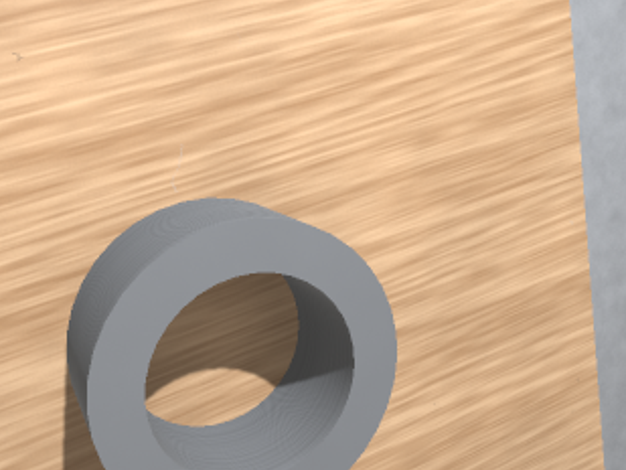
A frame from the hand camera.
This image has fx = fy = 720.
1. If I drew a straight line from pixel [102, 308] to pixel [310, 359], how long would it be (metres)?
approximately 0.096 metres
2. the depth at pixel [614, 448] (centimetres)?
approximately 185.4 centimetres
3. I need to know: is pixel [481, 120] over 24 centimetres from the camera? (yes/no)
yes
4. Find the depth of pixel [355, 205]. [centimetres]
approximately 29.9 centimetres
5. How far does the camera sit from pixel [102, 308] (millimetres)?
approximately 221 millimetres
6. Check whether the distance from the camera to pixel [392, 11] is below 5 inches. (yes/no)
no
